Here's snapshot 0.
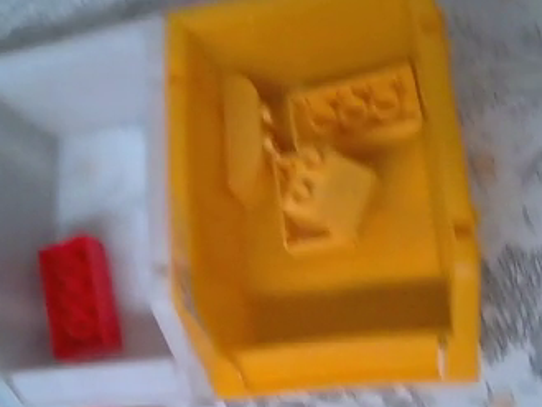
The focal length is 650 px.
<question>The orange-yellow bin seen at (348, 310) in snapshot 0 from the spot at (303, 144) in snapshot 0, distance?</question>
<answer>They're about 8.9cm apart.</answer>
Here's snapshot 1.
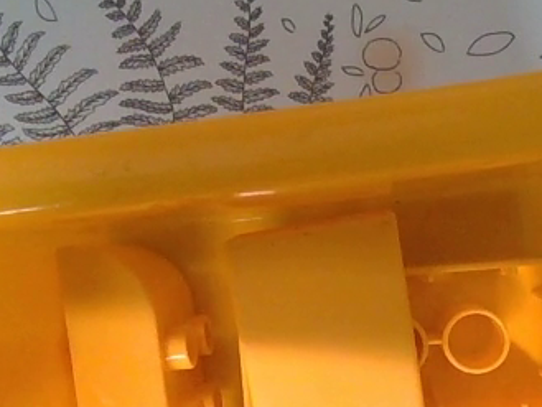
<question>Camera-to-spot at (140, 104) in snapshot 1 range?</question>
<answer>About 16.4cm from the camera.</answer>
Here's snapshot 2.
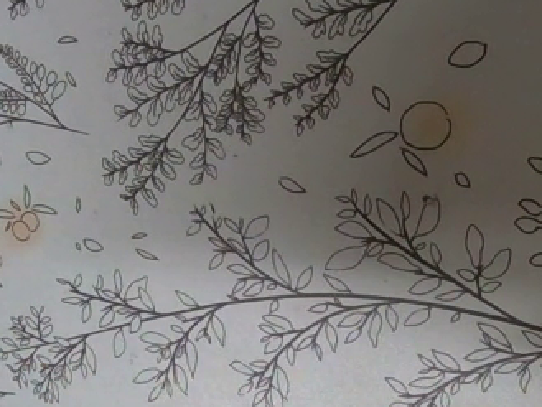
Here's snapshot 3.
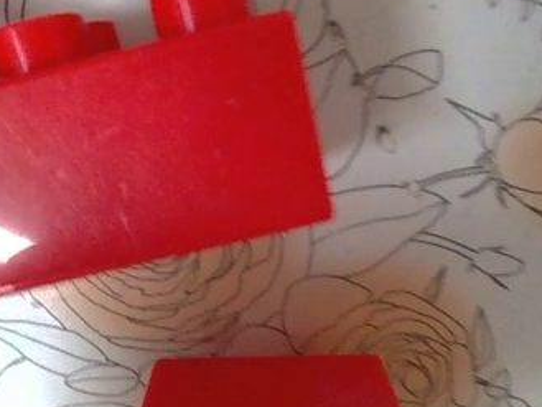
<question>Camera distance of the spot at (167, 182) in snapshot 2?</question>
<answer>Depth: 13.8cm.</answer>
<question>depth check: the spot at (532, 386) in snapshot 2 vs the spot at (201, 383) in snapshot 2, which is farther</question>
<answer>The spot at (201, 383) in snapshot 2 is farther.</answer>
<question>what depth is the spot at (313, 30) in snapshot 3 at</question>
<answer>The depth is 8.7cm.</answer>
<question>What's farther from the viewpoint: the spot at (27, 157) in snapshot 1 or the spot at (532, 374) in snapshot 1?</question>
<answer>The spot at (532, 374) in snapshot 1 lies farther out.</answer>
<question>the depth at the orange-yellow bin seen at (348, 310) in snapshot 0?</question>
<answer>Depth: 32.3cm.</answer>
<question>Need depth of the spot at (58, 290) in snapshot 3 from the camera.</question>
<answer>Approximately 9.3cm.</answer>
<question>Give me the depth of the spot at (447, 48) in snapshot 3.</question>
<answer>The depth is 8.8cm.</answer>
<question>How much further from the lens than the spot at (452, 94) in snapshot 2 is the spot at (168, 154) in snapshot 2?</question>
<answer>2.1cm.</answer>
